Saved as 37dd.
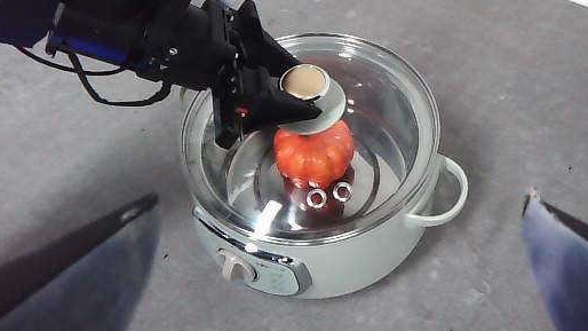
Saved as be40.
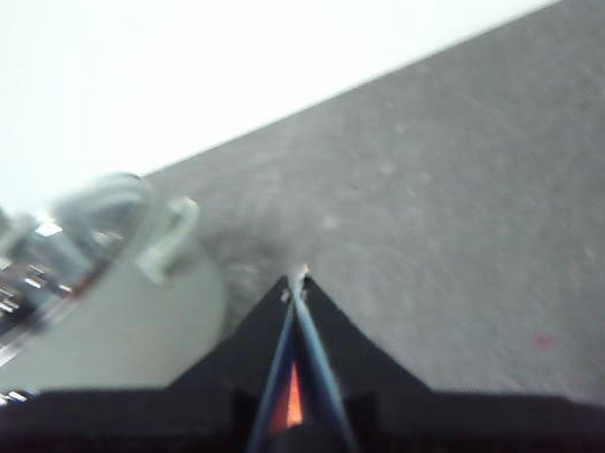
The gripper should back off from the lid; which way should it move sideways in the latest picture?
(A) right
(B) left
A

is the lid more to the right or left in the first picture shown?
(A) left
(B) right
B

